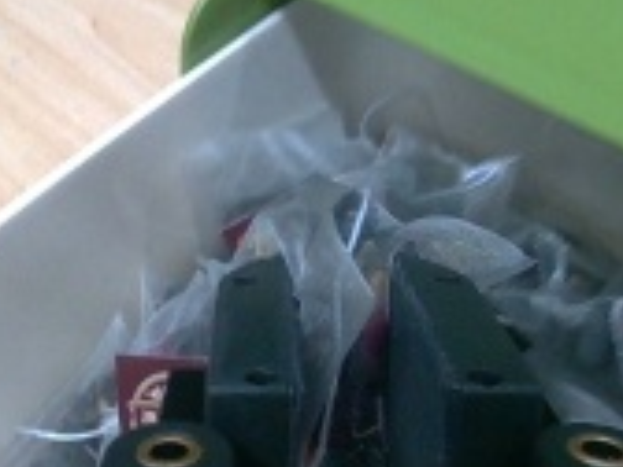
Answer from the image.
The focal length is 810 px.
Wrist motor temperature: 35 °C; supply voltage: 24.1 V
Q1. Depth reading at the spot at (313, 64)?
A1. 7 inches

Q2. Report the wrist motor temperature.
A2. The wrist motor temperature is 35 °C.

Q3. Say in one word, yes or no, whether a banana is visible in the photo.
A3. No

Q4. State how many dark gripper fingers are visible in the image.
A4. There are two dark gripper fingers visible.

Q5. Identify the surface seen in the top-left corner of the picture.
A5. It is a light wood-grain surface.

